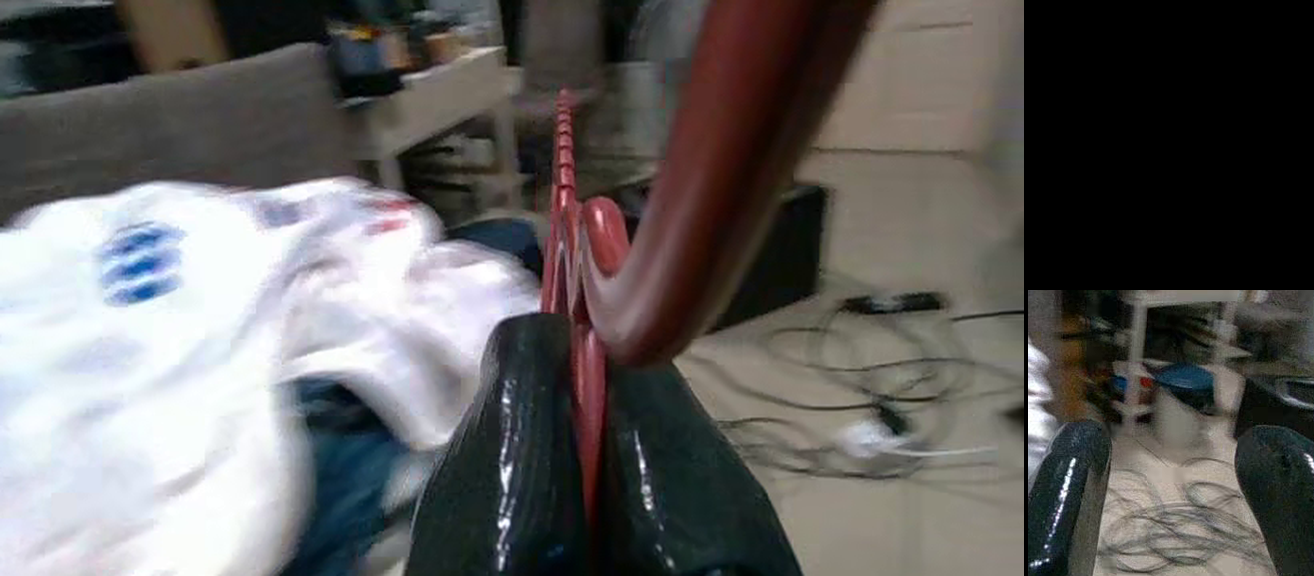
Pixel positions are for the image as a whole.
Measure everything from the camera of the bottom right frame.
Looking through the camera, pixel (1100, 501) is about 87 millimeters away.
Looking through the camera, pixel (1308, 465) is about 75 millimeters away.
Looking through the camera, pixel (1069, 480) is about 68 millimeters away.
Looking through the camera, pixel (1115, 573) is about 1059 millimeters away.
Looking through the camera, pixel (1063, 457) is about 73 millimeters away.
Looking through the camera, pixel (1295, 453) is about 80 millimeters away.
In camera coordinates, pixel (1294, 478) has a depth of 75 millimeters.
